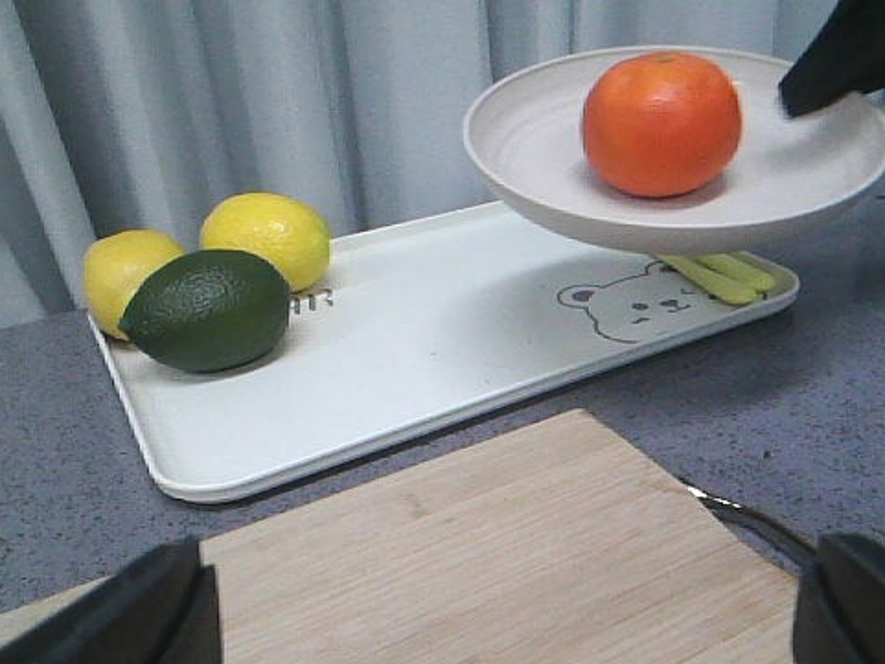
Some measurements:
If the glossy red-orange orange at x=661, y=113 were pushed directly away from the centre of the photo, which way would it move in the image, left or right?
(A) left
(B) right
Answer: B
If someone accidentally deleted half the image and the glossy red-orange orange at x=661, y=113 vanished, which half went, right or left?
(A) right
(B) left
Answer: A
